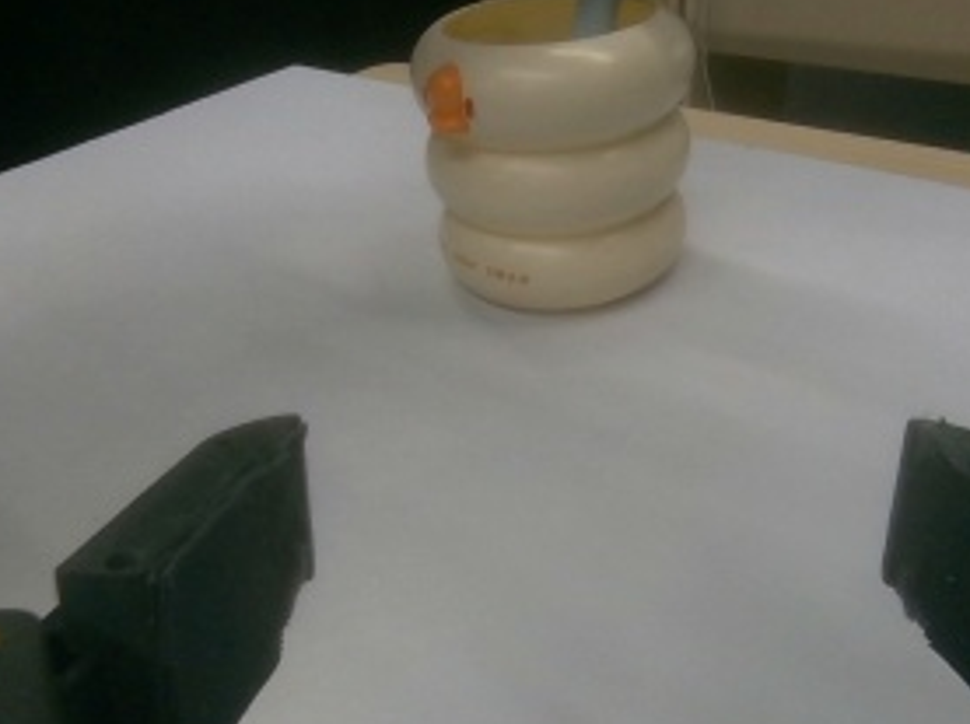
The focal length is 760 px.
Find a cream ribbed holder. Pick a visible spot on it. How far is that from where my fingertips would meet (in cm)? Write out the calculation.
Where the fingertips would meet: at (587, 450), depth ≈ 11.2 cm
Cream ribbed holder: at (558, 152), depth ≈ 26.0 cm
Ahead = object depth - fingertip depth = 26.0 - 11.2 = 14.8 cm
Right of the fingertips ≈ 0.2 cm
Down from the fingertips ≈ -9.3 cm
Distance = √(ahead² + right² + down²) = √(14.8² + 0.2² + (-9.3)²) = 17.5 cm
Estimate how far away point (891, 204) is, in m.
0.354
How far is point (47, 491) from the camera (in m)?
0.247
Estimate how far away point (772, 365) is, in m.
0.270
